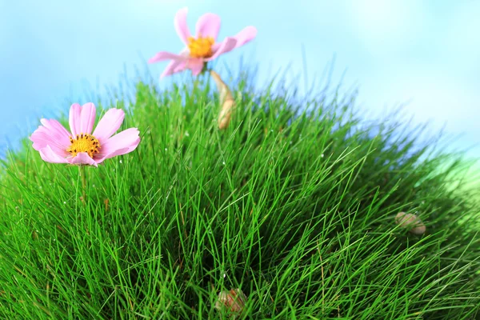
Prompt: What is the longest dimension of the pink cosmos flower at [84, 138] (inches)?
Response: 2.4 in end to end.

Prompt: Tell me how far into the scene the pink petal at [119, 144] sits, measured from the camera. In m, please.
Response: Around 0.411 m.

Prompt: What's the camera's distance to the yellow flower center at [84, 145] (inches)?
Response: The yellow flower center at [84, 145] sits about 16.2 in away.

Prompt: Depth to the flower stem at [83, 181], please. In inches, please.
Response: I'd say 16.7 in.

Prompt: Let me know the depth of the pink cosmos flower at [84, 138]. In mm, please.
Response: It's 415 mm away.

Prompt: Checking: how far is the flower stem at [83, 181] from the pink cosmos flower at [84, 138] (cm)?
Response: Close to 2.6 cm.

